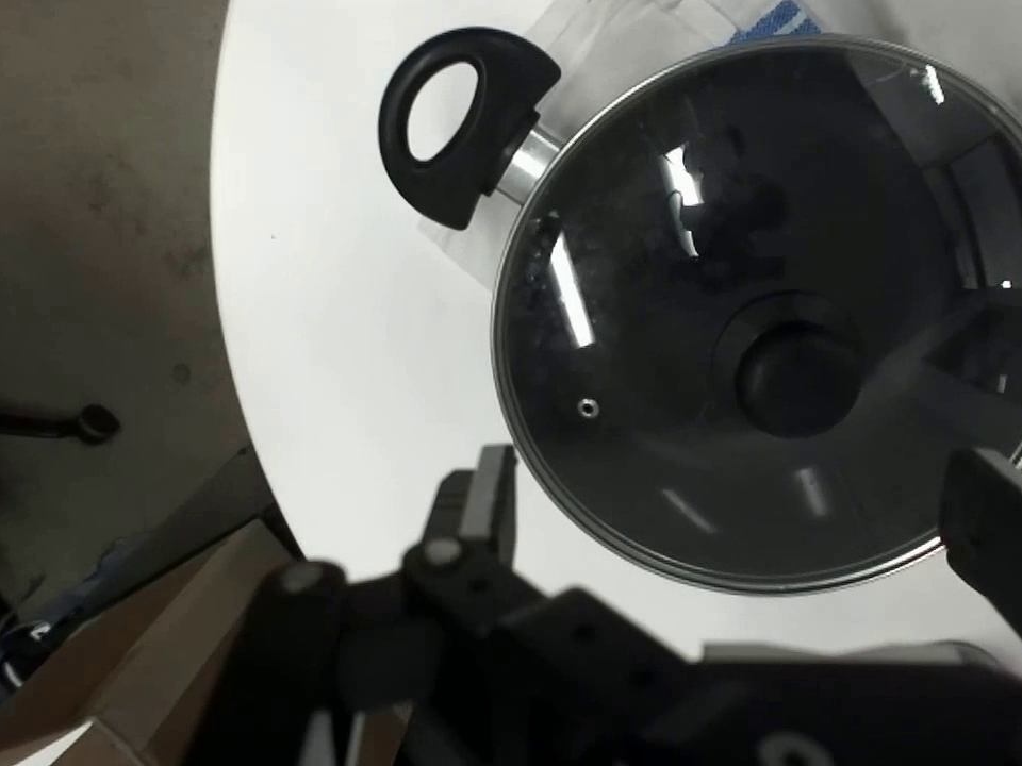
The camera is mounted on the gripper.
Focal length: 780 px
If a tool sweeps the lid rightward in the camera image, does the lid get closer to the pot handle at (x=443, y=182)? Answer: No
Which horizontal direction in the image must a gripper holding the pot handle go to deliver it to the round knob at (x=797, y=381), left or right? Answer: Right
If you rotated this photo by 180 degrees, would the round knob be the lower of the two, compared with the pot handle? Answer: No
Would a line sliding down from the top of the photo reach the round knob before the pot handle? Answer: No
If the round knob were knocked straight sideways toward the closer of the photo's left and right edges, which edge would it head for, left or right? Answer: Right
